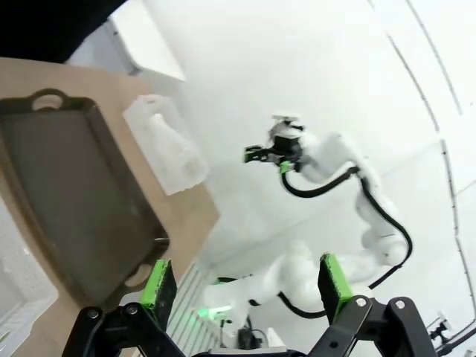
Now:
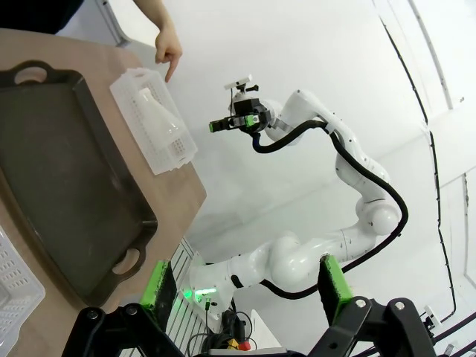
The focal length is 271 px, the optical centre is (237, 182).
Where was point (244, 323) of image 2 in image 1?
[260, 340]
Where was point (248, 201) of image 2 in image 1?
[264, 222]
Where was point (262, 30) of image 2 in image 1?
[269, 52]
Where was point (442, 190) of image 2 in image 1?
[458, 196]
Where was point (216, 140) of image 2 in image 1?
[230, 163]
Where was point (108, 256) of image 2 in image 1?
[121, 270]
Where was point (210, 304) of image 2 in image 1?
[225, 322]
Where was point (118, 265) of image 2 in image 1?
[131, 279]
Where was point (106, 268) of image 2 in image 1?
[119, 280]
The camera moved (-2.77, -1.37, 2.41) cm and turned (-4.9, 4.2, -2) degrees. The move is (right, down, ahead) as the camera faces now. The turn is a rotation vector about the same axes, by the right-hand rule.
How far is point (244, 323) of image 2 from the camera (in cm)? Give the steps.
In image 1: (260, 340)
Lens distortion: too large to triangulate
Depth ~ 104.6 cm
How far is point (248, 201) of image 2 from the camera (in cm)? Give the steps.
In image 1: (264, 222)
Lens distortion: small
Without the rotation = (264, 222) rotated by (4.9, -4.2, 2) degrees = (243, 199)
Parallax in x = 243 - 248 = -5 px, too small to triangulate
Depth ~ 168.8 cm
